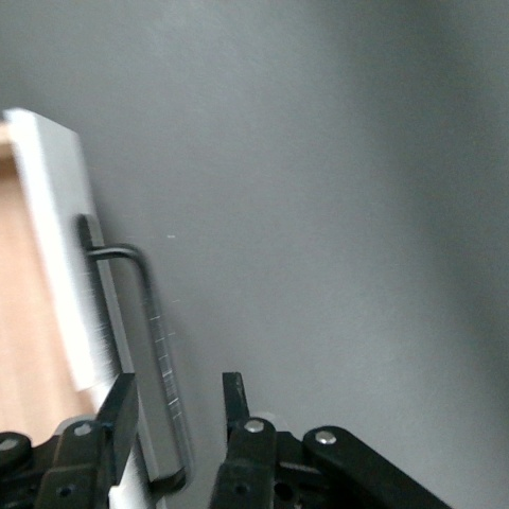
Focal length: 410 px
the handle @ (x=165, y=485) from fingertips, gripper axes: Left 0.5 inches, then down 3.1 inches, then forward 2.8 inches
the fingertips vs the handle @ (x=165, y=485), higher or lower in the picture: Higher
